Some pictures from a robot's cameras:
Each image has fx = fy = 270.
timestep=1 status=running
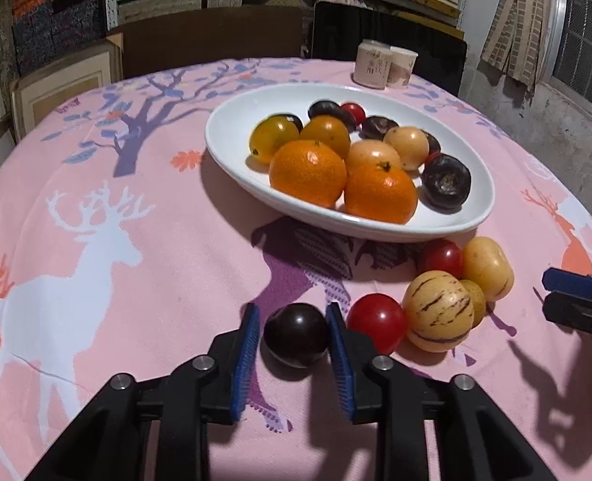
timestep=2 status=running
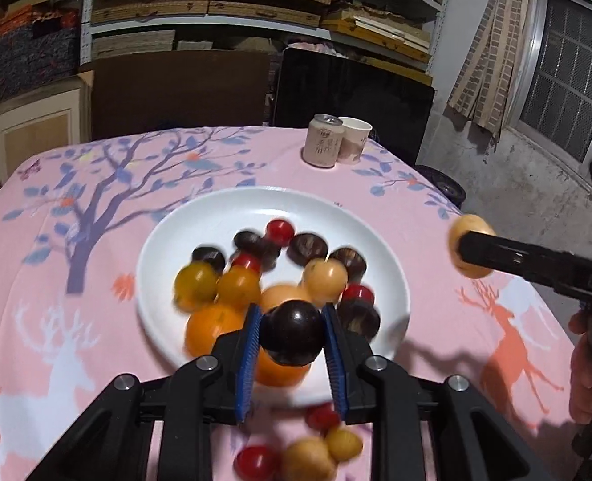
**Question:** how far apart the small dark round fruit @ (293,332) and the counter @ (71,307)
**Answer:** ~9.2 inches

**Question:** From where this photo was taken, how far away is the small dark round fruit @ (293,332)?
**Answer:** ~4.1 inches

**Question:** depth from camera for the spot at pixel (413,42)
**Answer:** ~46.4 inches

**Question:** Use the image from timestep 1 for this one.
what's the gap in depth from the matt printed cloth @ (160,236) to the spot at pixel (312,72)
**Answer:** ~11.5 inches

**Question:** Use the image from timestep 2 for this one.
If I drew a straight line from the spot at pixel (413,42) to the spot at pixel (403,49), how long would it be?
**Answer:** ~4.4 inches

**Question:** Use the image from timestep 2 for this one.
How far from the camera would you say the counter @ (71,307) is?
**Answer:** ~7.5 inches

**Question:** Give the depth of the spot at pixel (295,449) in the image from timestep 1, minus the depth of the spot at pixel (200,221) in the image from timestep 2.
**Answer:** -7.9 inches

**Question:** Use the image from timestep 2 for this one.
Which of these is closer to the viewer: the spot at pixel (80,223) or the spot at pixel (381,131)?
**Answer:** the spot at pixel (80,223)

